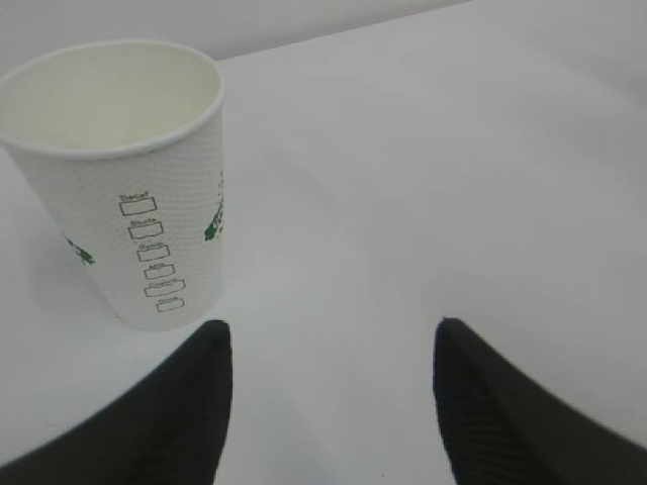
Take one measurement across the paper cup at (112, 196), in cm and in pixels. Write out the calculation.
True span ≈ 12.0 cm
Edge pixels: (112, 41), (112, 305)
Span in pixels = 305 - 41 = 264 px
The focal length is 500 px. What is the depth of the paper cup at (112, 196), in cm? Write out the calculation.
Depth = focal length * true span / span in pixels = 500 * 12.0 / 264 = 22.7 cm
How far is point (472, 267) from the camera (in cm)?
28.5
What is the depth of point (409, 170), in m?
0.35
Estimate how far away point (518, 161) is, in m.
0.36
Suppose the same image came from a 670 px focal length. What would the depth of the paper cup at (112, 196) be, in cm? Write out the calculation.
Depth = focal length * true span / span in pixels = 670 * 12.0 / 264 = 30.5 cm
